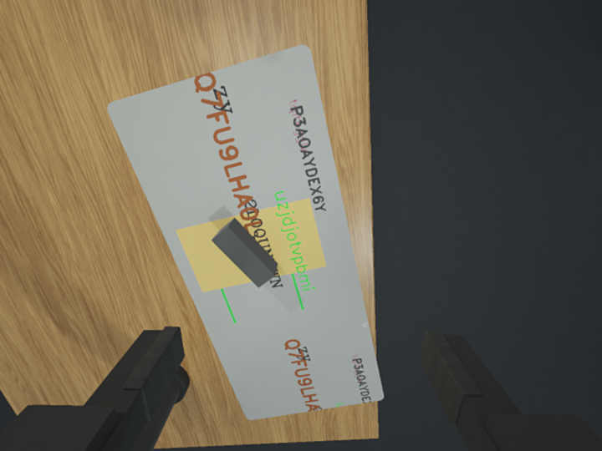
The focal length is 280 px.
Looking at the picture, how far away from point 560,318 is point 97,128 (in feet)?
6.975

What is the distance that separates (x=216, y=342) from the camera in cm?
46.4

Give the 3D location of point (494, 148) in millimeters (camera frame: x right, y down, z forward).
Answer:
(845, -338, 1234)

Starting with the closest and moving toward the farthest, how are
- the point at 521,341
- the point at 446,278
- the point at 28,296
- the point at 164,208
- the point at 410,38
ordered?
the point at 164,208
the point at 28,296
the point at 410,38
the point at 446,278
the point at 521,341

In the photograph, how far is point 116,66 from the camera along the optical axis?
0.327 meters

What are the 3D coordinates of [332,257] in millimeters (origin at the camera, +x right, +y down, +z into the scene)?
(45, 46, 404)

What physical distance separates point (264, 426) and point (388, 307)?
1.144 m

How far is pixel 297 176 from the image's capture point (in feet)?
1.198

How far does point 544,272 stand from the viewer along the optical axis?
56.51 inches

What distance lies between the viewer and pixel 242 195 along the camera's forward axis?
37.6 cm

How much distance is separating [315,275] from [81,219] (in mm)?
338

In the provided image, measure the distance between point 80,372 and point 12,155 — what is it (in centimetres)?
37.3

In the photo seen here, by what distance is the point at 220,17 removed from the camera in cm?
30.8

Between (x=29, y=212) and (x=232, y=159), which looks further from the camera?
(x=29, y=212)

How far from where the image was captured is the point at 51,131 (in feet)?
1.163

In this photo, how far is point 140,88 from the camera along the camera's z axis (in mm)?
335

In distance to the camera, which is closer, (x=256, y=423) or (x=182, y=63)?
(x=182, y=63)

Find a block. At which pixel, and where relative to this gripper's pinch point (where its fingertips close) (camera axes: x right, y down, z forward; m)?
(246, 252), offset (-0.071, -0.012, 0.253)
